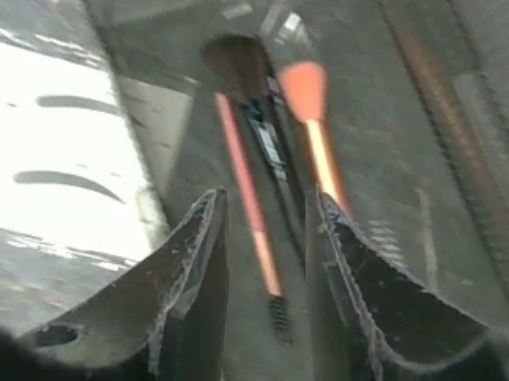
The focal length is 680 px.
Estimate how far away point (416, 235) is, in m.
0.336
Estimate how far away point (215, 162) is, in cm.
32.1
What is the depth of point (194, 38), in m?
0.332
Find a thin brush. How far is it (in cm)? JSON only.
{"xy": [234, 52], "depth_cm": 32.1}
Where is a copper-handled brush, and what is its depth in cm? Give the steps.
Pixel: (224, 103)
Endpoints: (223, 94), (286, 343)
Size in the image = √((286 - 223)² + (343 - 94)²) = 257 px
True size ≈ 11.8 cm
Depth = focal length × true size / size in the image = 680 × 11.8 / 257 = 31.2 cm
